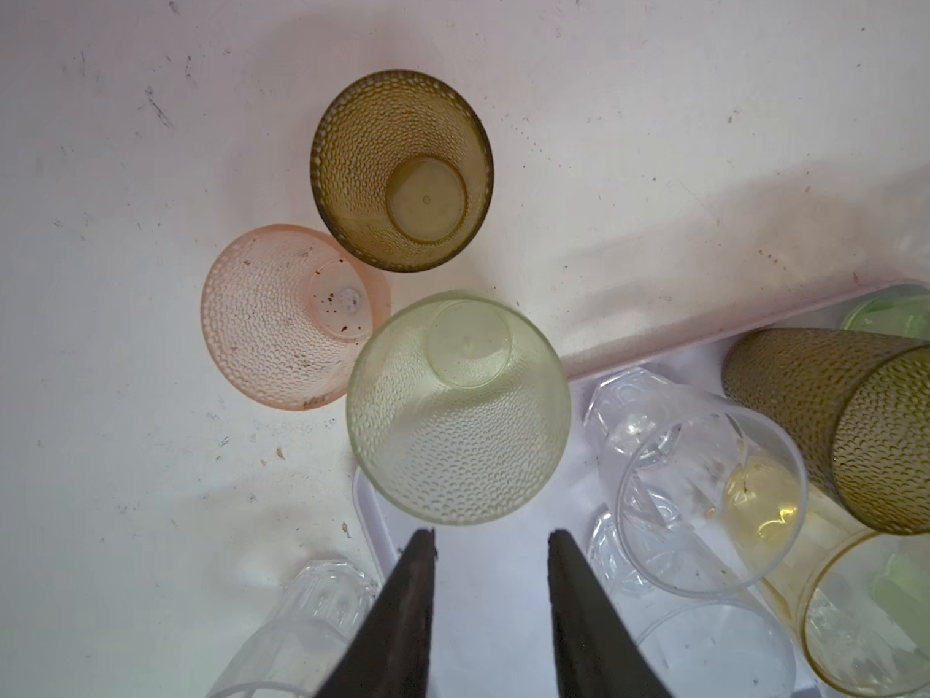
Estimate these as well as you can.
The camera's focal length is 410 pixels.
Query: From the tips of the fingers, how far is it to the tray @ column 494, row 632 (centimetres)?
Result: 24.2 cm
